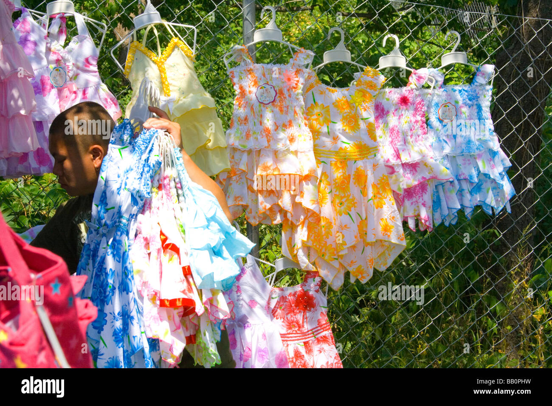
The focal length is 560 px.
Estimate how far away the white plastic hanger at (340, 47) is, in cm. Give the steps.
Edges: (315, 67), (365, 67)
Actual size ≈ 26.1 cm
Size in the image = 365 - 315 = 50 px
Depth = focal length * actual size / size in the image = 560 * 26.1 / 50 = 292.3 cm
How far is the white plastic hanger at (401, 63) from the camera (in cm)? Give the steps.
Edges: (379, 59), (435, 78)
Actual size ≈ 31.8 cm
Size in the image = sqrt((435 - 379)^2 + (78 - 59)^2) = 59 px
Depth = focal length * actual size / size in the image = 560 * 31.8 / 59 = 301.8 cm
